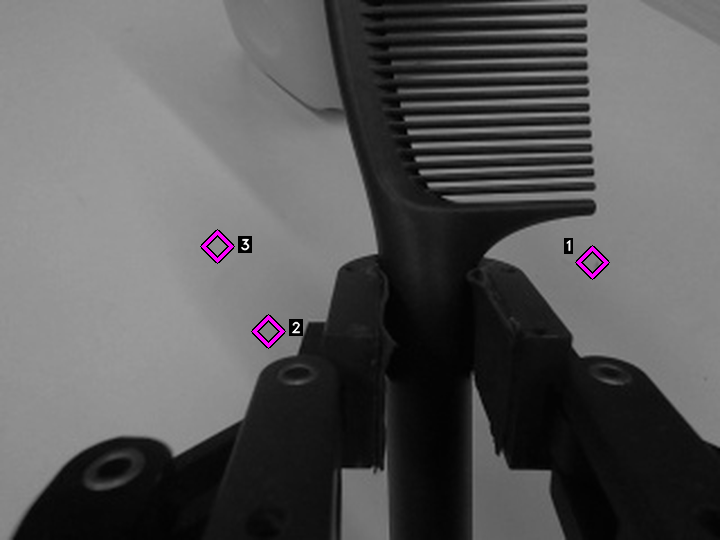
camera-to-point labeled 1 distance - 196 millimetres
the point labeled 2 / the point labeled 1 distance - 133 millimetres
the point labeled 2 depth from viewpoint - 190 millimetres
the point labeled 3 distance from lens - 208 millimetres
